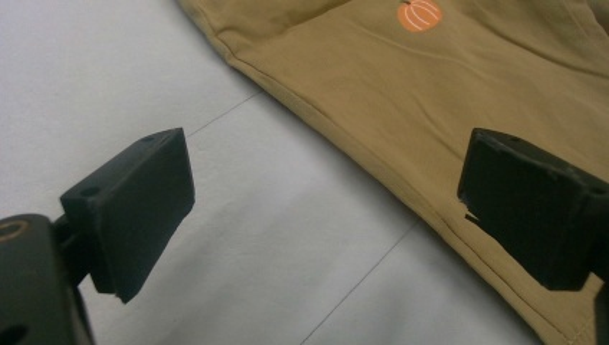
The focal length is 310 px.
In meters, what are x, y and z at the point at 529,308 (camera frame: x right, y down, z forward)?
(0.088, 0.053, 0.121)

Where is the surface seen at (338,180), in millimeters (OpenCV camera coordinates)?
(15, 3, 137)

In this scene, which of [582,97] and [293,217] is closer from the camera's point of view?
[293,217]

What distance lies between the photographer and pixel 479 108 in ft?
0.528

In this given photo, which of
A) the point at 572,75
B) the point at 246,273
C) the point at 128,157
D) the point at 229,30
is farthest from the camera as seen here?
the point at 572,75

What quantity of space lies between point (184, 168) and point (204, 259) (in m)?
0.045

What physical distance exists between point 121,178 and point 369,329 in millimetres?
97

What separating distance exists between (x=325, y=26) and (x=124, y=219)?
146 millimetres

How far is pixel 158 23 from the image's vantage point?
16.3 cm

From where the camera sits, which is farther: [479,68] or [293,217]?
[479,68]

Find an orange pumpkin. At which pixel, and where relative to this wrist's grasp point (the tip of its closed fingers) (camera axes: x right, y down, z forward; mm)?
(418, 15), offset (60, -85, 69)

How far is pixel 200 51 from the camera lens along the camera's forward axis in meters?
0.159

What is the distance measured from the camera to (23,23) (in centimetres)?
15.3

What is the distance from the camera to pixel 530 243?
0.071 m

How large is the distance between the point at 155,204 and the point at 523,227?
8.7 cm

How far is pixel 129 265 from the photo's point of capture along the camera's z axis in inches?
2.60

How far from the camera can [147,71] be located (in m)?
0.150

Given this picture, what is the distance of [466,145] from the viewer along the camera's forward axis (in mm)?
150
